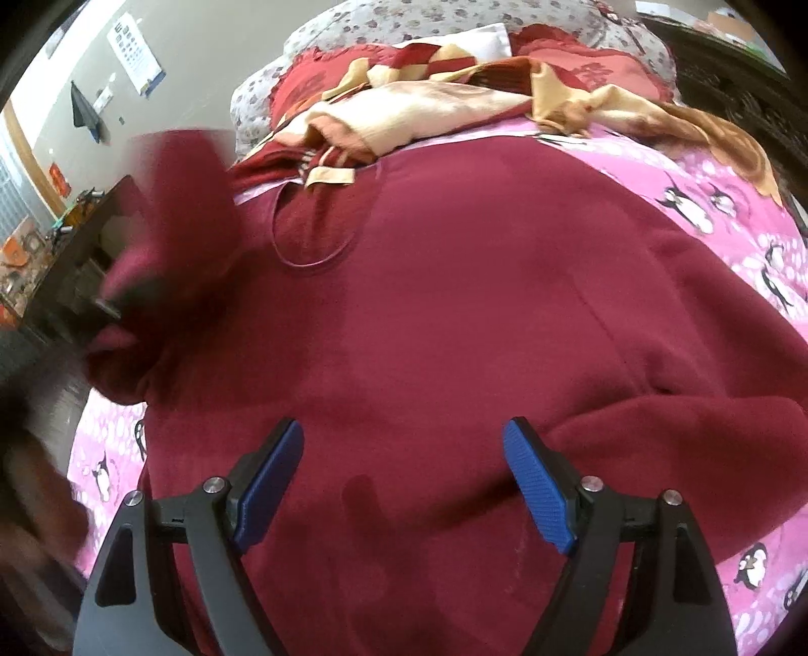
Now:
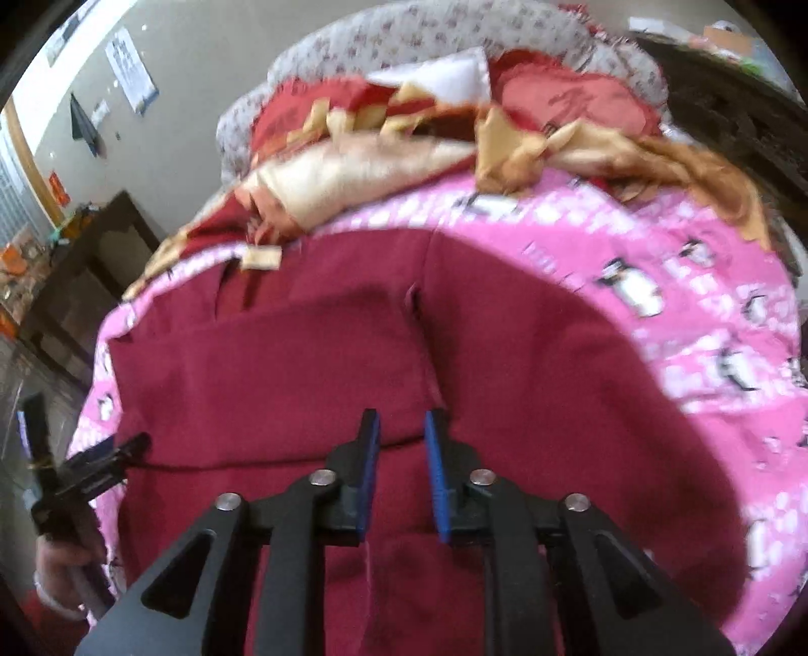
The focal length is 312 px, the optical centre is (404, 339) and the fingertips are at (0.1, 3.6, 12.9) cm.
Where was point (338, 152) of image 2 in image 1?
[402, 89]
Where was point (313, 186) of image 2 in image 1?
[385, 114]
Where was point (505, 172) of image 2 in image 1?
[566, 114]
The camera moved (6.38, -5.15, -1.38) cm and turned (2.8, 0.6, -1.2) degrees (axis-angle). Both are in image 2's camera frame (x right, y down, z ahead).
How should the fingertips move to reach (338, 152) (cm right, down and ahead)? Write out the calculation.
Match in image 1: (402, 89)
Lens distortion: too large to triangulate
Estimated depth ~ 25.6 cm
Right of the camera ~ -6.4 cm
Down from the camera ~ -18.0 cm
From the fingertips = (right, down, depth) - fingertips = (-6.4, -18.0, 25.6) - (0.1, 3.6, 12.9) = (-6.5, -21.6, 12.7) cm
Between the fingers? no
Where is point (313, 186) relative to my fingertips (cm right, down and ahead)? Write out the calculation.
Match in image 1: (385, 114)
Lens distortion: too large to triangulate
Estimated depth ~ 24.3 cm
Right of the camera ~ -8.1 cm
Down from the camera ~ -13.4 cm
From the fingertips = (right, down, depth) - fingertips = (-8.1, -13.4, 24.3) - (0.1, 3.6, 12.9) = (-8.2, -17.0, 11.4) cm
Between the fingers? no
